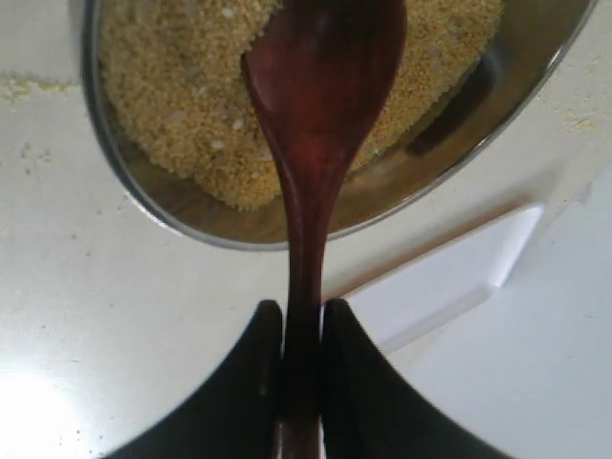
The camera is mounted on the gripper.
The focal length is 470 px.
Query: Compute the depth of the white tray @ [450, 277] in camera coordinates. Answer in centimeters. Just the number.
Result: 46.1
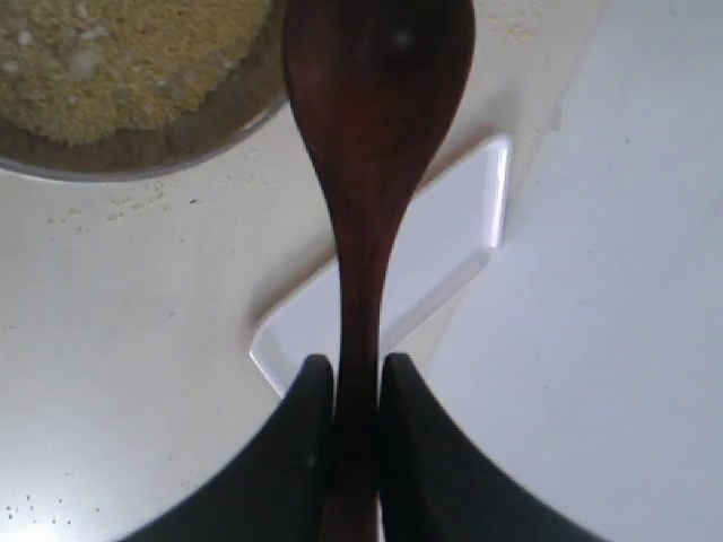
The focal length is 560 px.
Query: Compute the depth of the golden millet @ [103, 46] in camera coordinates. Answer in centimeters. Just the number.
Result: 15.8
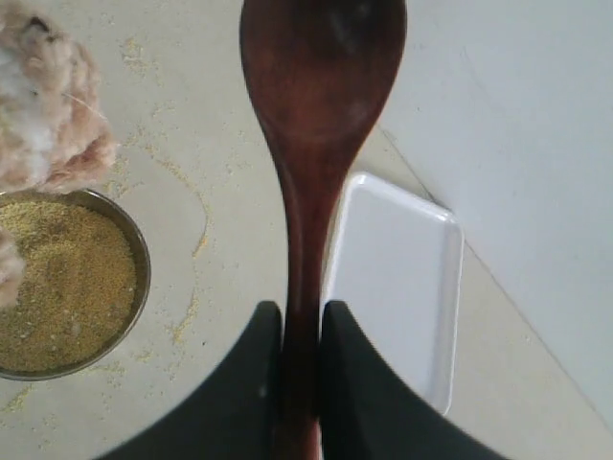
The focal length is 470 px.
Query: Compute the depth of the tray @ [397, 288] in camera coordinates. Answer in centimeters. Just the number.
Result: 56.6
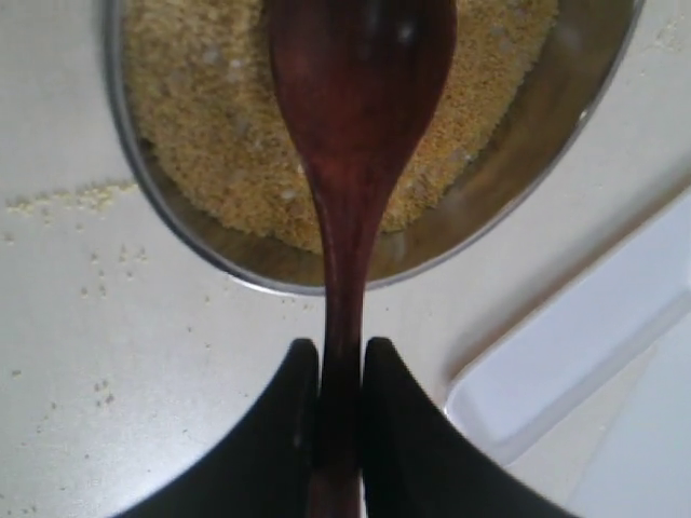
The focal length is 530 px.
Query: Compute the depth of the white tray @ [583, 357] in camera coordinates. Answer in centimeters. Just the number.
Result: 45.0
